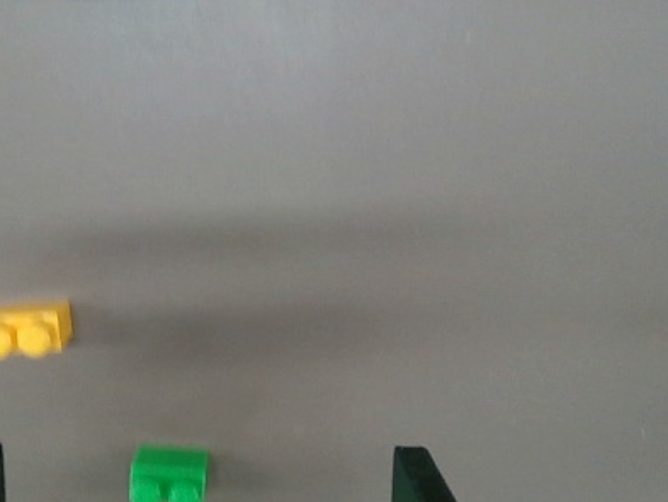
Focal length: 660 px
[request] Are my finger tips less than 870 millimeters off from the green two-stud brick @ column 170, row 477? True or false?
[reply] true
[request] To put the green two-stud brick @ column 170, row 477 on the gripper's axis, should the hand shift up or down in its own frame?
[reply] down
